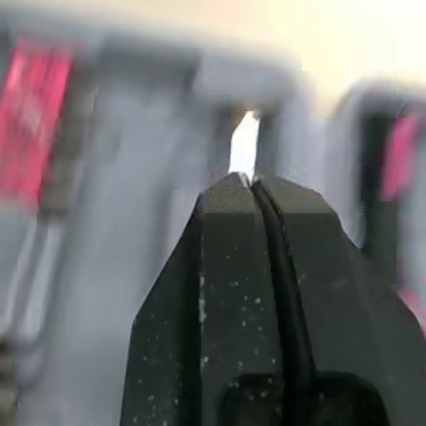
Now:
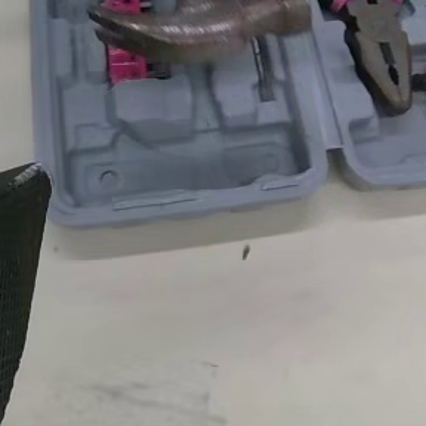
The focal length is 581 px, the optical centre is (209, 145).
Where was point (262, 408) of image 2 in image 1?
out of view
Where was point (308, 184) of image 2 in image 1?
out of view
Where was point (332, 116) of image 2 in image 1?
out of view
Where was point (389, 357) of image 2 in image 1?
out of view
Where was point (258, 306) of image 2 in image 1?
out of view
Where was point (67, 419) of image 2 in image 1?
out of view
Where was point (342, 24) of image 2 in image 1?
out of view
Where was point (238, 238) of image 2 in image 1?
out of view
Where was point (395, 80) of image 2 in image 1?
out of view
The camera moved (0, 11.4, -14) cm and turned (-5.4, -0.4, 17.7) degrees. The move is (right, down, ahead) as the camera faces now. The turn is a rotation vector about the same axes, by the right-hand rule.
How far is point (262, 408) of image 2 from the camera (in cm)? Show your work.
Match in image 1: out of view, so can't triangulate
Estimated depth ≈ 22.7 cm
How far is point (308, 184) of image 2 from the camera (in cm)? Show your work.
Match in image 1: out of view, so can't triangulate
Estimated depth ≈ 23.4 cm
